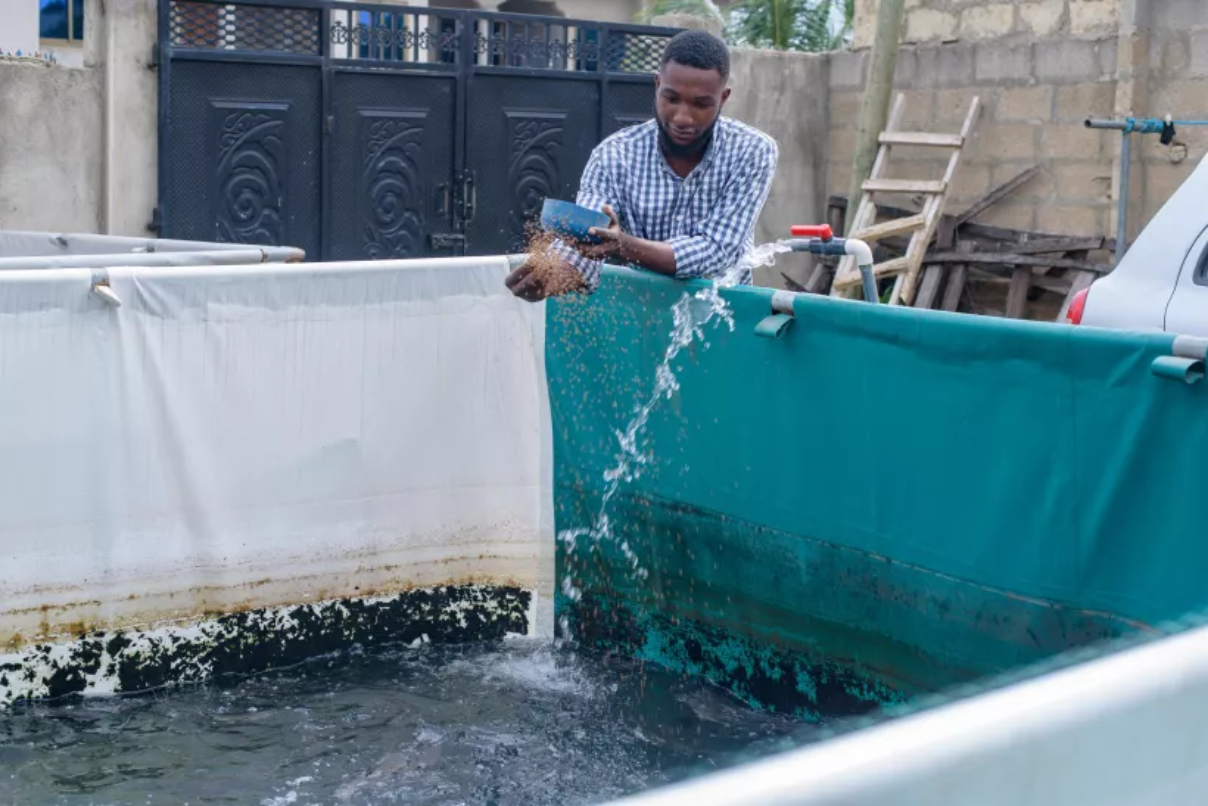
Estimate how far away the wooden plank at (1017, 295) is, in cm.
1014.1
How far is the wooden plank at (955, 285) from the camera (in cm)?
1064.8
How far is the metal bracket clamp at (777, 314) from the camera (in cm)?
375.8
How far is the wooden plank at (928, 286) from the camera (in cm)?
1071.1
